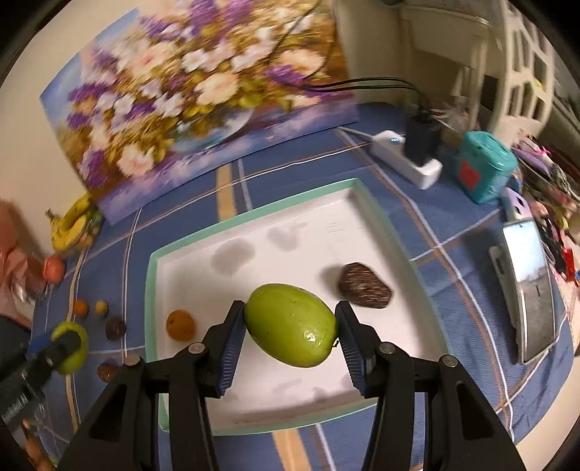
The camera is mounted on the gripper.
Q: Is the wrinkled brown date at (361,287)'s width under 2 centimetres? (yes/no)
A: no
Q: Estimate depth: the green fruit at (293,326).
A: 9.3 centimetres
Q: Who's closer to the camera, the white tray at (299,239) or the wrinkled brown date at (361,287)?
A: the wrinkled brown date
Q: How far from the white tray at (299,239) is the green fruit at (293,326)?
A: 17.4 centimetres
